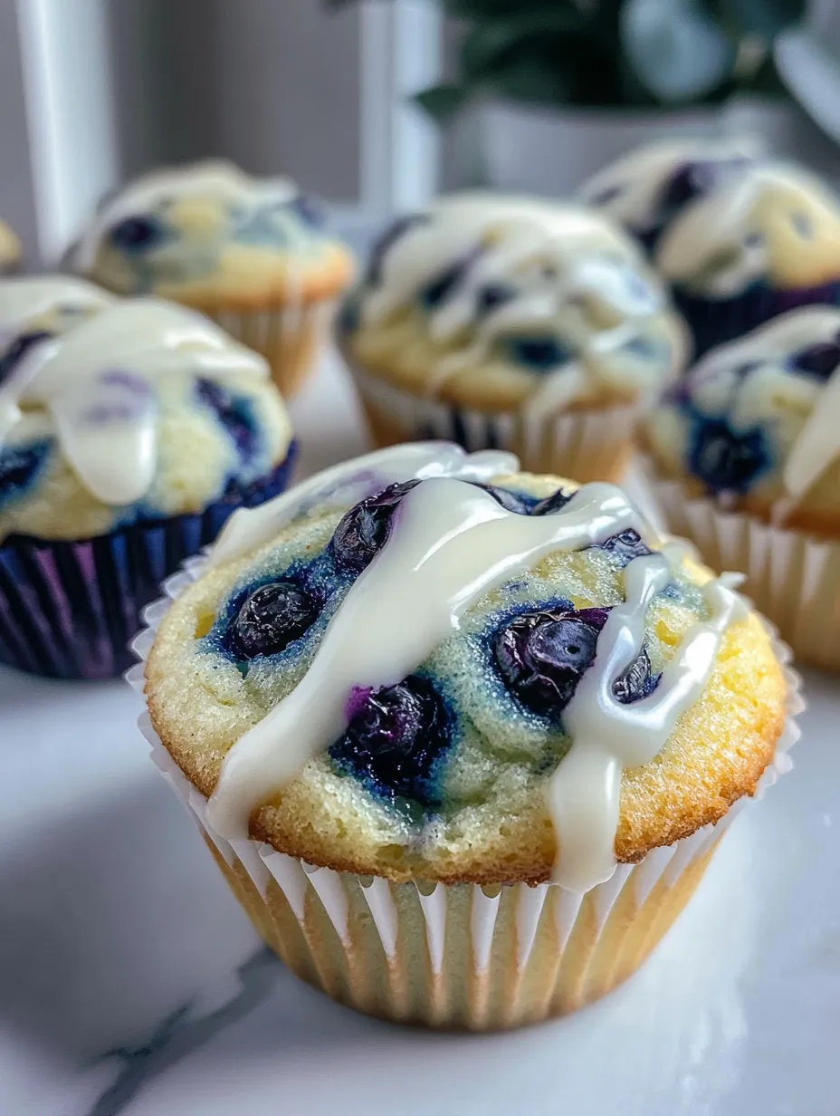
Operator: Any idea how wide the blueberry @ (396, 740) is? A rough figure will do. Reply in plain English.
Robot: The real-world width of the blueberry @ (396, 740) is close to 12 mm.
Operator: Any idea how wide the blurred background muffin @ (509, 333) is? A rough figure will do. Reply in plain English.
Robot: The real-world width of the blurred background muffin @ (509, 333) is close to 67 mm.
